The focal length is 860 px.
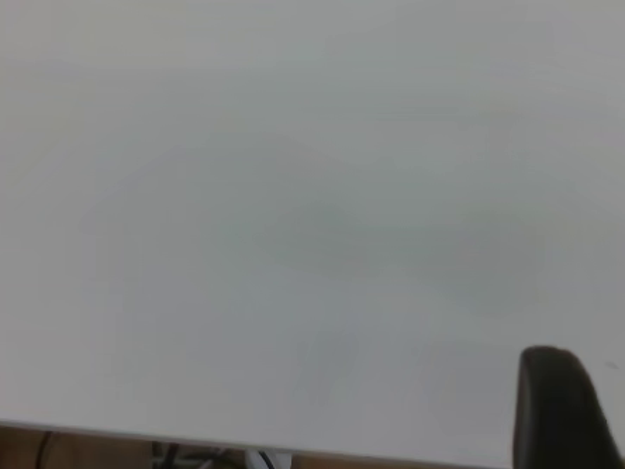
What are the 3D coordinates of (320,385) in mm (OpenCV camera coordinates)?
(4, 83, 481)

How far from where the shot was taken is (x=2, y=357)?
1.656 ft

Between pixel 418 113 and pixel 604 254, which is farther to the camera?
pixel 418 113

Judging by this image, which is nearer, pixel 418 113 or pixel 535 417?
pixel 535 417

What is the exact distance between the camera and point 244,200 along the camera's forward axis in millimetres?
531

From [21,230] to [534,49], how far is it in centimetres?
34.0

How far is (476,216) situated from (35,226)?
26.5 cm

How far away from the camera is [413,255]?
0.506 m

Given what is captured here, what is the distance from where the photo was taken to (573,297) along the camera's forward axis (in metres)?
0.486

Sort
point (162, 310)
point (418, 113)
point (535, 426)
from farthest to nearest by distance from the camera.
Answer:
1. point (418, 113)
2. point (162, 310)
3. point (535, 426)

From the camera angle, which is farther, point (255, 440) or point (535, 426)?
point (255, 440)

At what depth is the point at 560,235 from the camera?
502 mm

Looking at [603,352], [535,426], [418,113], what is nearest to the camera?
[535,426]

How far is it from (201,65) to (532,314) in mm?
268

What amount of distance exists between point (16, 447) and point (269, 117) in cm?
98.1

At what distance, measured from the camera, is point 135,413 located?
48.4 cm

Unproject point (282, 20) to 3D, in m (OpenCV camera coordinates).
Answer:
(-0.020, -0.145, 0.582)

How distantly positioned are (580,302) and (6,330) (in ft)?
1.074

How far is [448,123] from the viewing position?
539 millimetres

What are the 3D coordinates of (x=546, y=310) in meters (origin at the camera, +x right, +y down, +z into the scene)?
(0.133, 0.043, 0.485)

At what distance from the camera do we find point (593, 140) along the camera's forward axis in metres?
0.525

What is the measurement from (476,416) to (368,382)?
0.062 meters

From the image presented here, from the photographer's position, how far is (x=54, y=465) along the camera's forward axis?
1.331m
